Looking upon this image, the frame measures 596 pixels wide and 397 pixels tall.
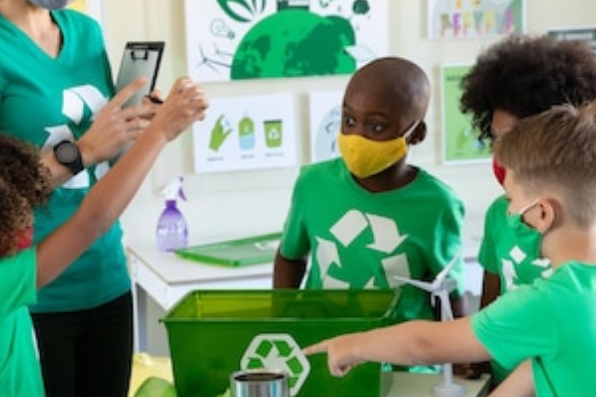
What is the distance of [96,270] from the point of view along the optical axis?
2856 millimetres

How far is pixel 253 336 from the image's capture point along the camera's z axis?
2541 millimetres

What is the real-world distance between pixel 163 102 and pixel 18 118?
27cm

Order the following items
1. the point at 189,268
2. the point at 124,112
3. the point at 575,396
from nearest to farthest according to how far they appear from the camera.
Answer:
1. the point at 575,396
2. the point at 124,112
3. the point at 189,268

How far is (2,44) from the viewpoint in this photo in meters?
2.79

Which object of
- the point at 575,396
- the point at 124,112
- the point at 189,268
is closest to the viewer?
the point at 575,396

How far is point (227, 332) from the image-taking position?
255cm

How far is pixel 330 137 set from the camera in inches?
178

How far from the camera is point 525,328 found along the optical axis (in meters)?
2.16

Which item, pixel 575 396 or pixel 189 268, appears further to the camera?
pixel 189 268

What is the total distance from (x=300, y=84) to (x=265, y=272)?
743mm

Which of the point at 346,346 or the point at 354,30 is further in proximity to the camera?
the point at 354,30

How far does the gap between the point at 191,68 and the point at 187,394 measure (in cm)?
191

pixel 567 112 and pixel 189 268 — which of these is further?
pixel 189 268

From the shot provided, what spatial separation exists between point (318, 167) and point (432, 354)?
77cm

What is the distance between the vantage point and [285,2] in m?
4.40

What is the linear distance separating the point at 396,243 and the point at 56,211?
60 cm

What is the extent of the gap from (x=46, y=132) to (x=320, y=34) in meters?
1.73

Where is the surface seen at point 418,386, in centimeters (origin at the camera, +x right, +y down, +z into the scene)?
(20, 32, 276)

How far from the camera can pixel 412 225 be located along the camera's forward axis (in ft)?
9.36

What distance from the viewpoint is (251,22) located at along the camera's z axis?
4.40m

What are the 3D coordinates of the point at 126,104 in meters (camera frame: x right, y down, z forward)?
(-0.30, -0.17, 2.84)

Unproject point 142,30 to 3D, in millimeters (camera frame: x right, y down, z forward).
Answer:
(-421, -453, 4368)
